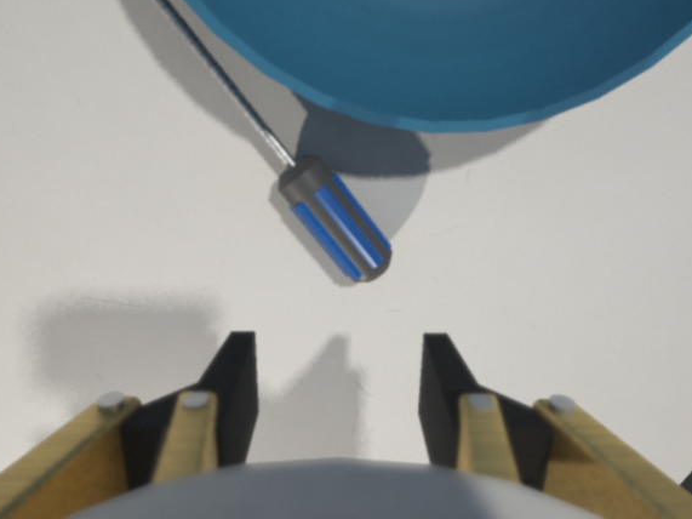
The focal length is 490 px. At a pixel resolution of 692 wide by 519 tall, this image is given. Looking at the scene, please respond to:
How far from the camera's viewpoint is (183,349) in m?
0.190

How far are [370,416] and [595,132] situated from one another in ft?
0.453

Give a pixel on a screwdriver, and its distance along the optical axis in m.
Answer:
(303, 177), 0.150 m

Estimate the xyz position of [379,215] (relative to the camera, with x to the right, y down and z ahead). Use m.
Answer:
(0.012, -0.016, 0.174)

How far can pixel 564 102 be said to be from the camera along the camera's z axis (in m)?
0.126

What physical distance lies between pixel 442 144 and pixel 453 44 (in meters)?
0.034

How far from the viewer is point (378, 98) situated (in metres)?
0.130

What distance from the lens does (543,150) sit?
16.8 cm

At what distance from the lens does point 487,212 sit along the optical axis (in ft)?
0.575

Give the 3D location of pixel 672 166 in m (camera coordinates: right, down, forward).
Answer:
(0.116, -0.033, 0.172)

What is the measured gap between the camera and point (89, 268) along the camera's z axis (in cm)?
17.7

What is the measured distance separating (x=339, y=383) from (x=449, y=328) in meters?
0.049

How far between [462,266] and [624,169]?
2.61 inches

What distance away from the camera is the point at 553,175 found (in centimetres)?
17.1

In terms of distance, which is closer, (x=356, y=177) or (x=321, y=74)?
(x=321, y=74)

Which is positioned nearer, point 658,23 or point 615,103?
point 658,23

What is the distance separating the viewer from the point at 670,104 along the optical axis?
0.539ft
